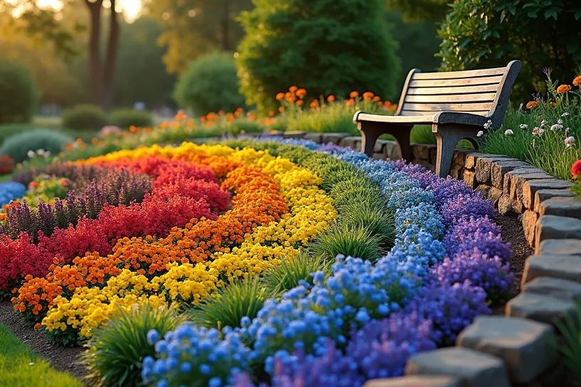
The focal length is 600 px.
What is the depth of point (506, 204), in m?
4.883
